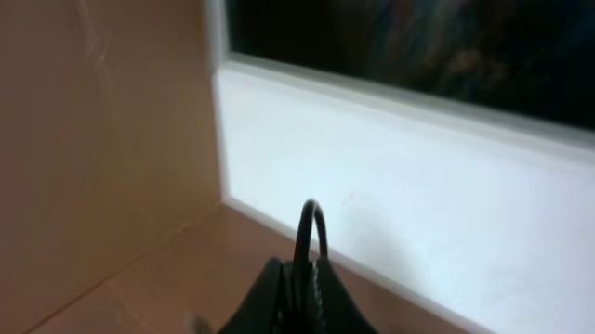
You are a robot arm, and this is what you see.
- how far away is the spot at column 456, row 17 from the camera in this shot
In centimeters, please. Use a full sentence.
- Relative to the camera, the spot at column 456, row 17 sits at a depth of 41.2 cm.
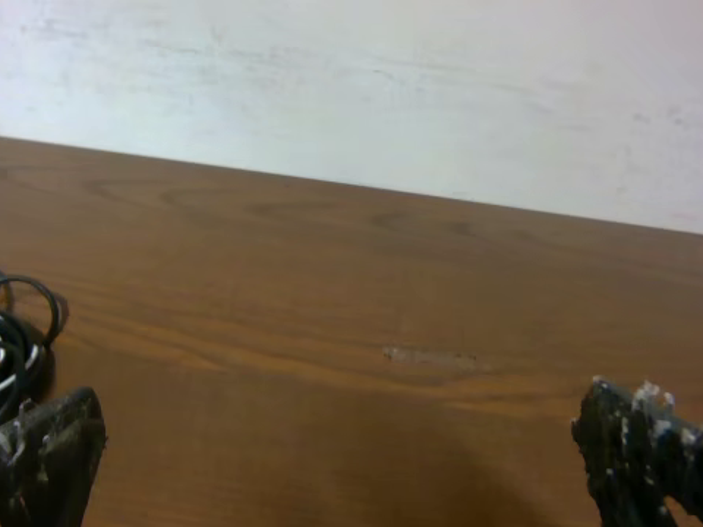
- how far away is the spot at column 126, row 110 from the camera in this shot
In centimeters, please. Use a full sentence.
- Relative to the camera, the spot at column 126, row 110 sits at a depth of 58.5 cm.
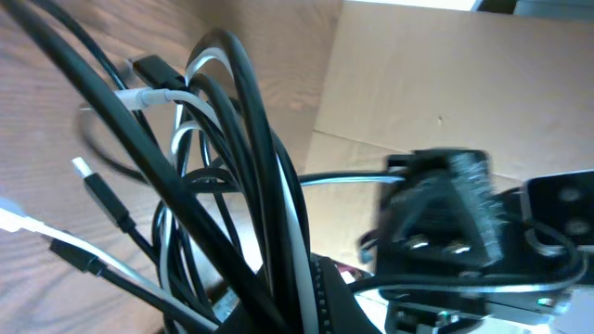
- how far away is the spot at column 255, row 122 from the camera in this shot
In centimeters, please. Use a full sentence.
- Relative to the camera, the spot at column 255, row 122 sits at a depth of 8.1 cm.
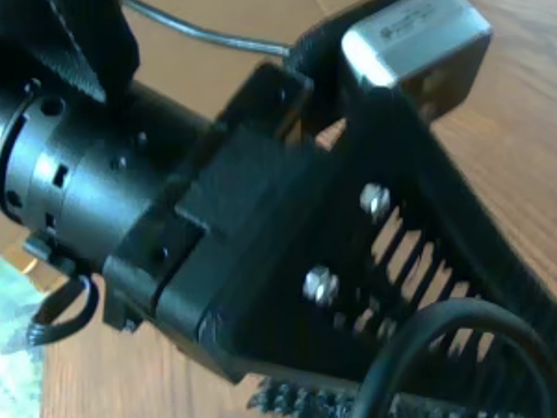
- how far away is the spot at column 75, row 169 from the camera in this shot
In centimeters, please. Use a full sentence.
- Relative to the camera, the spot at column 75, row 169 sits at a depth of 15.7 cm.
